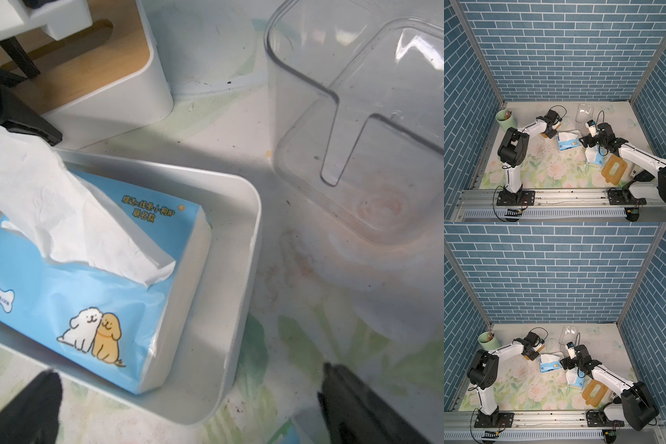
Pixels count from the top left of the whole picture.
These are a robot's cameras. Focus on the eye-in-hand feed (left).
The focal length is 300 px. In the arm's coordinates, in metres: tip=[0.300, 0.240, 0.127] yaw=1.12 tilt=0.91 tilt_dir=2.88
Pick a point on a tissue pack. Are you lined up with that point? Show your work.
Tissue pack: pixel (75, 302)
Where the gripper would land if it went straight down: (223, 367)
Gap right in the picture ~ -0.076 m
Gap up in the picture ~ 0.031 m
Picture right, in the arm's axes = (cos(yaw), sin(yaw)) = (cos(1.12), sin(1.12)) = (0.436, 0.900)
Picture up, in the arm's axes = (-sin(yaw), cos(yaw)) = (-0.900, 0.436)
Move = gap right * picture right + gap up * picture up = -0.076 * (0.436, 0.900) + 0.031 * (-0.900, 0.436) = (-0.061, -0.055) m
New position = tip + move = (0.300, 0.240) + (-0.061, -0.055) = (0.239, 0.185) m
Length of the move = sqrt((-0.061)**2 + (-0.055)**2) = 0.082 m
Lined up (within 0.02 m)? 0.082 >= 0.02, so no
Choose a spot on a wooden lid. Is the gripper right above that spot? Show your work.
Wooden lid: pixel (84, 69)
Where the gripper would land if it went straight down: (223, 367)
Gap right in the picture ~ -0.091 m
Gap up in the picture ~ 0.190 m
Picture right, in the arm's axes = (cos(yaw), sin(yaw)) = (cos(1.12), sin(1.12)) = (0.436, 0.900)
Picture up, in the arm's axes = (-sin(yaw), cos(yaw)) = (-0.900, 0.436)
Move = gap right * picture right + gap up * picture up = -0.091 * (0.436, 0.900) + 0.190 * (-0.900, 0.436) = (-0.211, 0.001) m
New position = tip + move = (0.300, 0.240) + (-0.211, 0.001) = (0.089, 0.241) m
Length of the move = sqrt((-0.211)**2 + 0.001**2) = 0.211 m
Lined up (within 0.02 m)? 0.211 >= 0.02, so no
